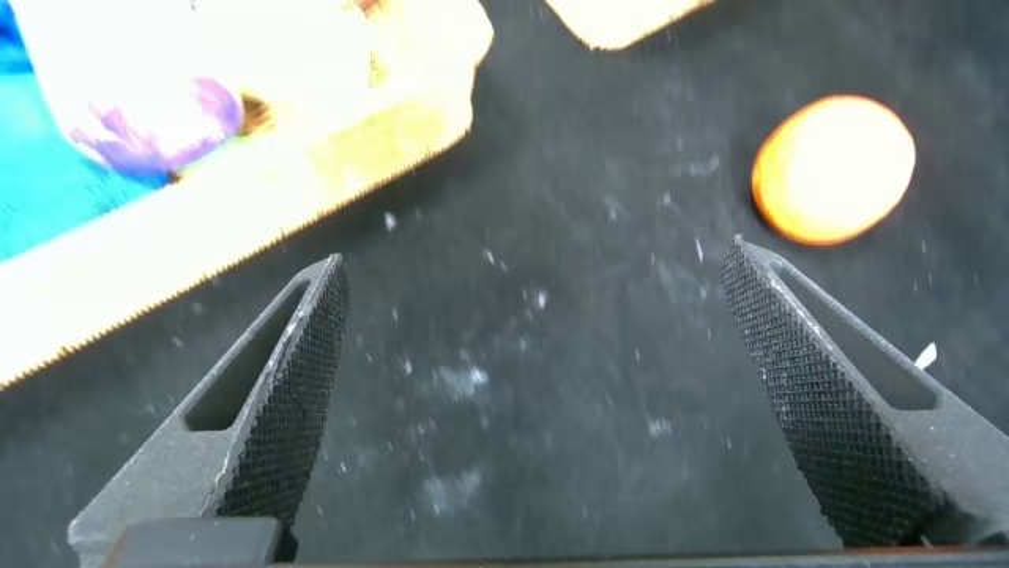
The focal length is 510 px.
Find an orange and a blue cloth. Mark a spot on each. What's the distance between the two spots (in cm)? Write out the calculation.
Orange: pixel (836, 158), depth ≈ 25.3 cm
Blue cloth: pixel (60, 190), depth ≈ 20.1 cm
Offset across the image ≈ 34.5 cm
Depth offset = 25.3 - 20.1 = 5.2 cm
Straight-line distance = √(offset across the image² + depth offset²) = √(34.5² + 5.2²) = 34.9 cm
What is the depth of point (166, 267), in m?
0.218
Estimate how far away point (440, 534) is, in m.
0.223
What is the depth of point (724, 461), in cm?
25.5
